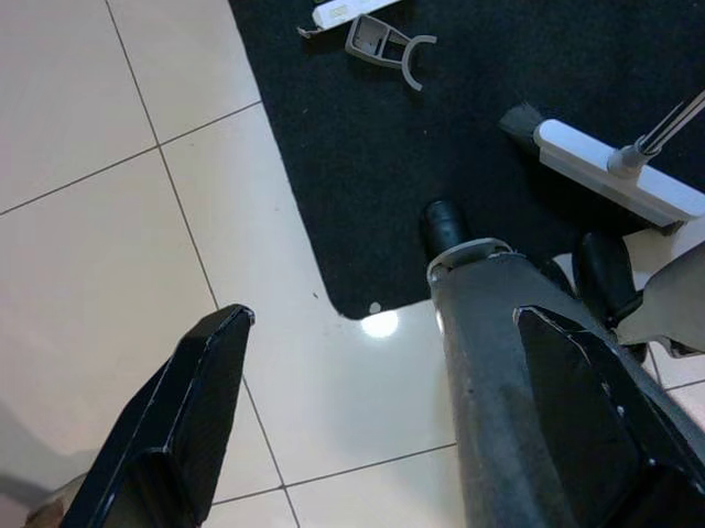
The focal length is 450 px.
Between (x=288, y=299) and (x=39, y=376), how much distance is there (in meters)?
0.504

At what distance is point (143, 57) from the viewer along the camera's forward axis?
680mm

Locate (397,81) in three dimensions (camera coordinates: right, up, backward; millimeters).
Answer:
(57, 248, -621)

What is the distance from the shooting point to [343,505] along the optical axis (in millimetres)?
714

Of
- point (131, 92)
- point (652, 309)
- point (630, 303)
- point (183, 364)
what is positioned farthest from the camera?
point (131, 92)

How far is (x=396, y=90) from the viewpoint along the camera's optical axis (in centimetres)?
62.3

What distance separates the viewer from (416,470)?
68.9cm

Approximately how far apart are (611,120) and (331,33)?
1.309ft

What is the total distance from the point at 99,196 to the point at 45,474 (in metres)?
0.537

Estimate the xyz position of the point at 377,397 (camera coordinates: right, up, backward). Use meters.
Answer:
(0.032, -0.212, -0.686)

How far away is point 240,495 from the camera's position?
29.00 inches

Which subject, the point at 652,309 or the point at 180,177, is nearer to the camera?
the point at 652,309

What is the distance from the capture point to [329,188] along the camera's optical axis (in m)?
0.657

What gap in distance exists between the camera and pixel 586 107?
1.940 ft

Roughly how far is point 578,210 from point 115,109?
707 mm

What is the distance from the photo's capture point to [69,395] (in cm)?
79.4

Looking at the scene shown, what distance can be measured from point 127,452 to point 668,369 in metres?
0.734

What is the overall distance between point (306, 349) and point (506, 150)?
41.3cm

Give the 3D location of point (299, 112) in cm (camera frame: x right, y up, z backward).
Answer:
(-8.3, 21.4, -64.9)

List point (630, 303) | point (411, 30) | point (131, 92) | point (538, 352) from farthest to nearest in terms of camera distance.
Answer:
point (131, 92) → point (411, 30) → point (630, 303) → point (538, 352)

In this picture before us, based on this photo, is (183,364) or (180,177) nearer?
(183,364)

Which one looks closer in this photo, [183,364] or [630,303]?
[183,364]

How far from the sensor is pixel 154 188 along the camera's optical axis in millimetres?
701
